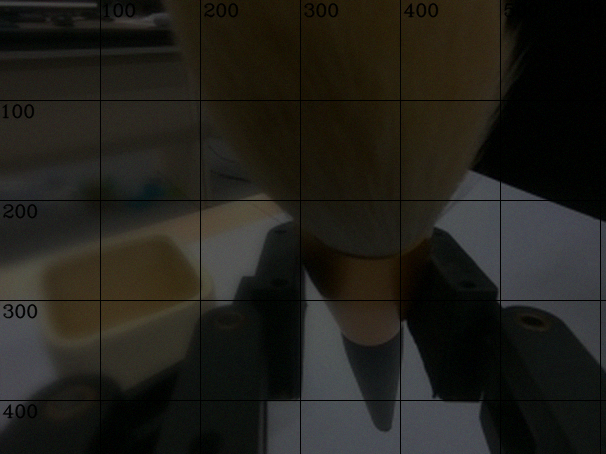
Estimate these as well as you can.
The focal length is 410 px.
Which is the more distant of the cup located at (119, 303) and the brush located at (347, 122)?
the cup
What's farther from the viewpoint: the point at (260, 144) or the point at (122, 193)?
the point at (122, 193)
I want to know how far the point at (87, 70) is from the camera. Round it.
53in
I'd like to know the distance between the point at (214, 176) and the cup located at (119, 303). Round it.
71in
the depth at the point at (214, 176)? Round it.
79in
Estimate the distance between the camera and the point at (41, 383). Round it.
11in
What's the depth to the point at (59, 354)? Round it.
7in
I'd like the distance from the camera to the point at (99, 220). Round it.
67in
